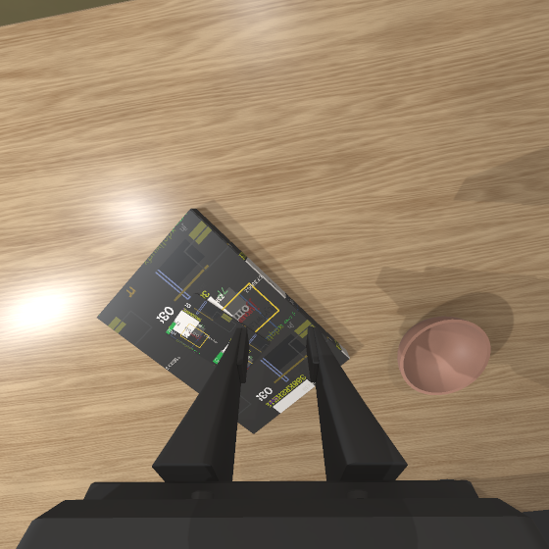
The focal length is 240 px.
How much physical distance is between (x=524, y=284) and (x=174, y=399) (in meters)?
0.378

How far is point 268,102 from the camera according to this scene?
187 millimetres

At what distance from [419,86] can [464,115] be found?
1.70 inches

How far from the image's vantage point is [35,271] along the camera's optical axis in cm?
22.6

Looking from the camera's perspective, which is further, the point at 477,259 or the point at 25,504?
the point at 25,504

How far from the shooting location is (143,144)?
0.195 metres

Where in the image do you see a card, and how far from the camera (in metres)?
(211,330), 0.228 metres

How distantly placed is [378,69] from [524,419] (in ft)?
1.302

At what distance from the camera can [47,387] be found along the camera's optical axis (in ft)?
0.870

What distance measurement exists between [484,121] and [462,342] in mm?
195

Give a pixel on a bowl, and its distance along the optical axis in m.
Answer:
(442, 355), 0.248 m

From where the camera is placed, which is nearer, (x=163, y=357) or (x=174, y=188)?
(x=174, y=188)

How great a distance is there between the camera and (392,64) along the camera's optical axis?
179 millimetres

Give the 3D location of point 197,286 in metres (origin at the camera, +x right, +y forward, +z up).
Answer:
(-0.069, 0.216, -0.011)

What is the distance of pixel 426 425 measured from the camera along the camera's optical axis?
0.922ft

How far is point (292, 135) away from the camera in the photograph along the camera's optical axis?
19.3 centimetres

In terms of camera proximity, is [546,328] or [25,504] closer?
[546,328]

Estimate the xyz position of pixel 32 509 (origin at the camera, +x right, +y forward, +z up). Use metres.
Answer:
(-0.325, 0.323, -0.316)

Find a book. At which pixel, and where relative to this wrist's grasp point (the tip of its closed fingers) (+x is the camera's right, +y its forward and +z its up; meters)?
[234,293], offset (-0.037, 0.107, 0.011)

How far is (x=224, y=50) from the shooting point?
0.581ft
